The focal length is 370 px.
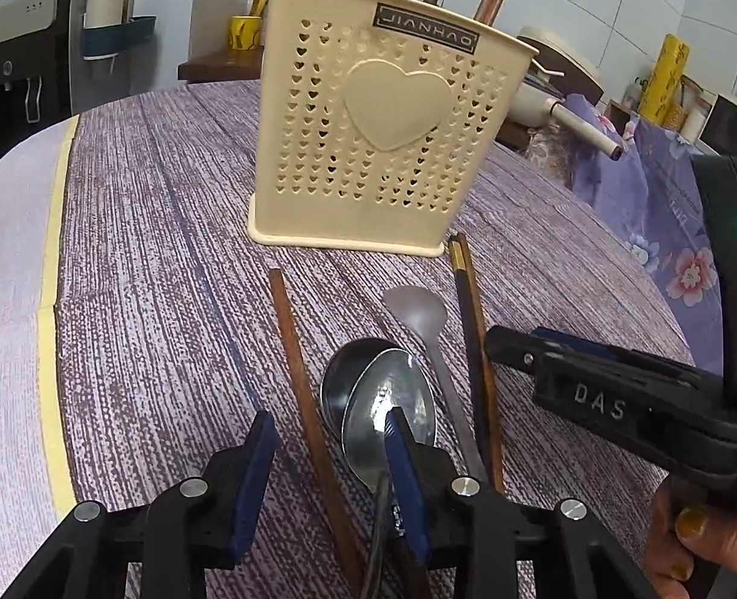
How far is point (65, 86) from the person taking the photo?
1.406 ft

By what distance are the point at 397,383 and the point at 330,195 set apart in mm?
116

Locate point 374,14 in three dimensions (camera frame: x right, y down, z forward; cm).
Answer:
(0.7, -12.8, 12.9)

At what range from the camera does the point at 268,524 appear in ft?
0.357

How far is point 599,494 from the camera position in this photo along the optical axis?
0.148m

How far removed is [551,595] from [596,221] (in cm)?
51.1

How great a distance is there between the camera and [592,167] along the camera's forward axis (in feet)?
2.228

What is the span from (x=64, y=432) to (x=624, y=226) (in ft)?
3.592

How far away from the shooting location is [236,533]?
0.197 ft

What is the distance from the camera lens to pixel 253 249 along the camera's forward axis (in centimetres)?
20.9

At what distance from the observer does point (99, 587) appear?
37 millimetres

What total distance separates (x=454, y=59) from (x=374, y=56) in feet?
0.131

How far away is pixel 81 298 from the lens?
0.480 feet

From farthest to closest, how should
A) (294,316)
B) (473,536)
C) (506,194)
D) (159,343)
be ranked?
1. (506,194)
2. (294,316)
3. (159,343)
4. (473,536)

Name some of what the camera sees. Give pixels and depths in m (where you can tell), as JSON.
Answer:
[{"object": "single brown chopstick", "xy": [295, 352], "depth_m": 0.163}, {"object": "water dispenser", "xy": [21, 71]}, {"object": "floral cloth", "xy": [688, 257]}, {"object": "translucent plastic spoon", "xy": [418, 311], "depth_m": 0.207}, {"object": "cream perforated utensil holder", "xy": [375, 131], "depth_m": 0.175}]

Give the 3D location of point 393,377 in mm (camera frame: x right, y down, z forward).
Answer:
(10, 30, 142)

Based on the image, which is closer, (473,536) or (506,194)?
(473,536)

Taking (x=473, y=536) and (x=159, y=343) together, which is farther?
(x=159, y=343)
